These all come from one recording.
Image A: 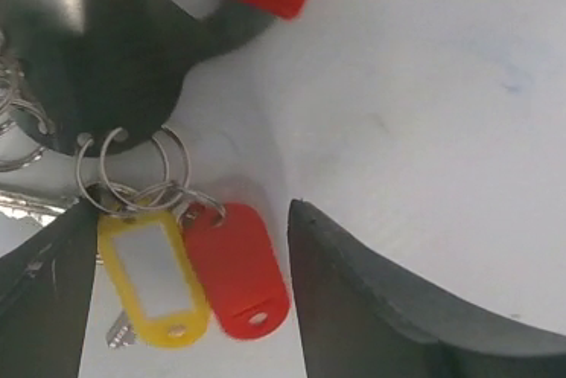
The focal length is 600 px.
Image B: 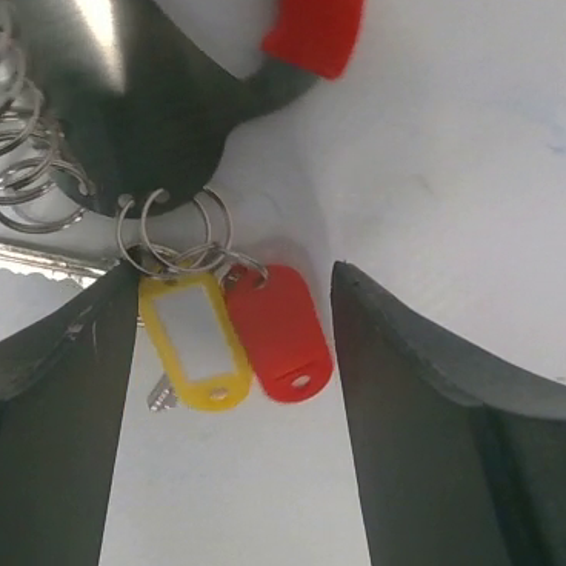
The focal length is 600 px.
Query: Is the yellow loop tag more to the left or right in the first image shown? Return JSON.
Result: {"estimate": "left"}
